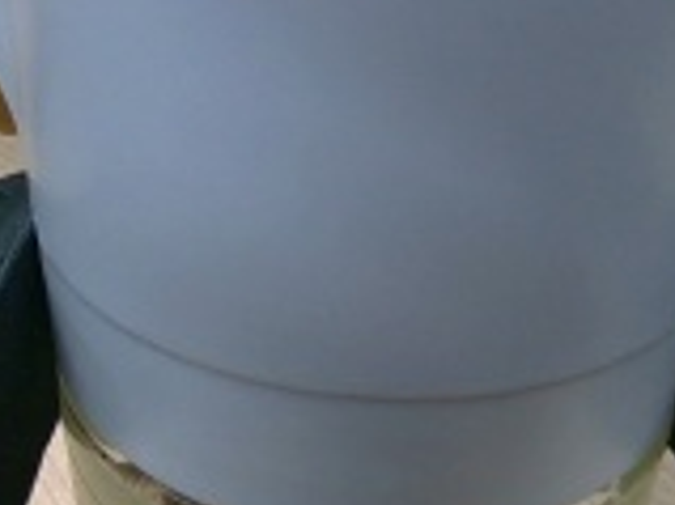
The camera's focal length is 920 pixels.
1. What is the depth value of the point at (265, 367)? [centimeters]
The camera's distance to the point at (265, 367) comes out to 7.0 cm.
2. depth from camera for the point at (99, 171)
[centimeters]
The camera is separated from the point at (99, 171) by 6.8 cm.
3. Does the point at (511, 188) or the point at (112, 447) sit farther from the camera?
Between the point at (511, 188) and the point at (112, 447), the more distant from the lens is the point at (112, 447).
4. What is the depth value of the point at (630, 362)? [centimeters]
The camera sees the point at (630, 362) at a depth of 7.6 cm.
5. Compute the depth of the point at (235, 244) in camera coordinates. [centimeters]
The range from the camera to the point at (235, 244) is 6.5 cm.
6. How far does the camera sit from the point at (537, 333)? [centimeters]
Relative to the camera, the point at (537, 333) sits at a depth of 6.9 cm.
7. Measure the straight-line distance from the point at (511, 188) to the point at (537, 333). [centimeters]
In the real scene, the point at (511, 188) and the point at (537, 333) are separated by 1.3 cm, point to point.
